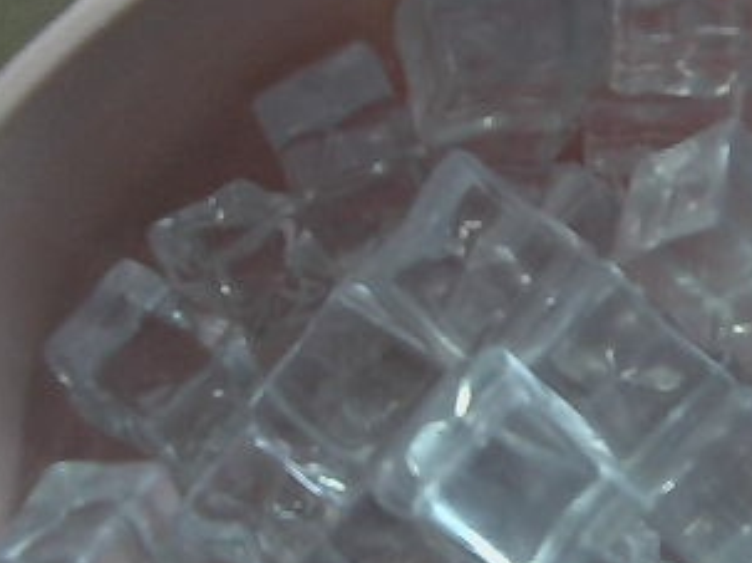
<question>Does the ice near (162, 375) stretch wider than 2 centimetres? True or false?</question>
<answer>True.</answer>
